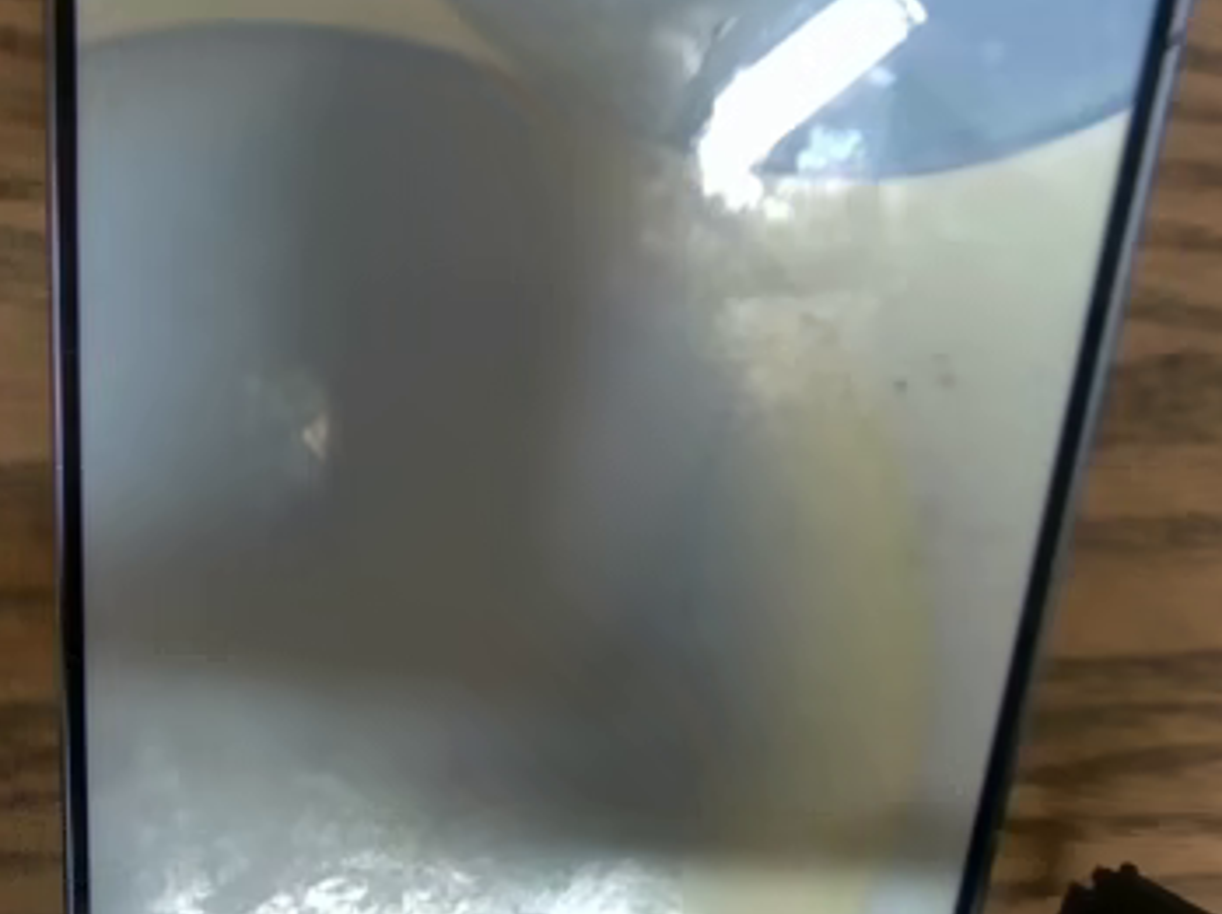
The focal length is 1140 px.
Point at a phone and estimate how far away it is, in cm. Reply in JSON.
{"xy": [593, 215], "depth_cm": 8.6}
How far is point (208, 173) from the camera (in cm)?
8.5
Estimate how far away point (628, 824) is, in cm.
10.1
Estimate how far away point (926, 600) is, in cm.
9.5
